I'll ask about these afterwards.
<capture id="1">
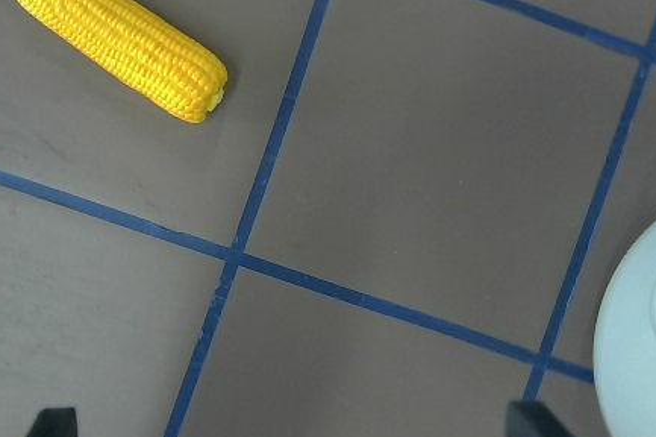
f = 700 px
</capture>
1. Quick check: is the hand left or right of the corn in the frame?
right
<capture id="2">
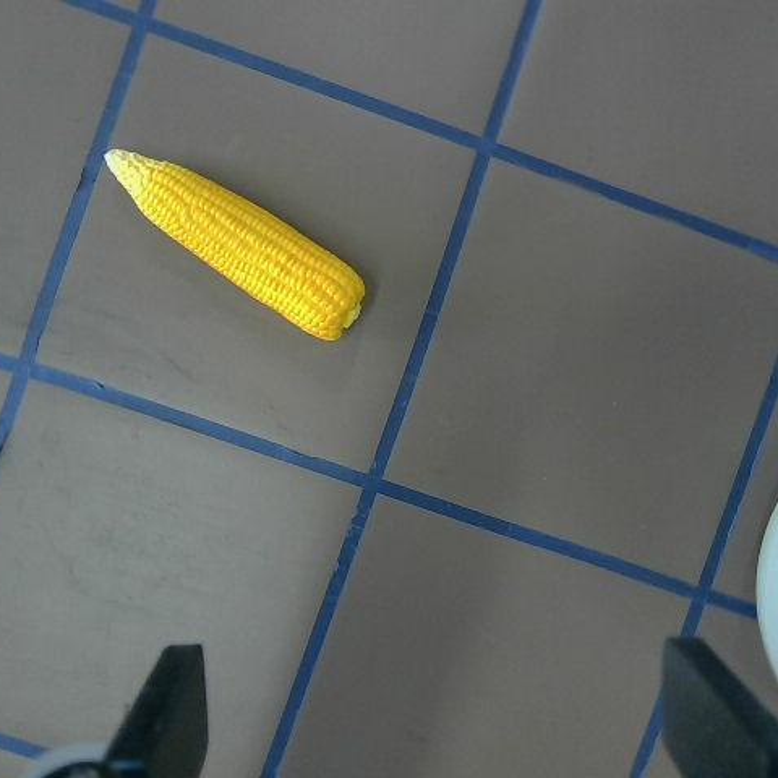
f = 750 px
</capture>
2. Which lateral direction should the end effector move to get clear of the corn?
right
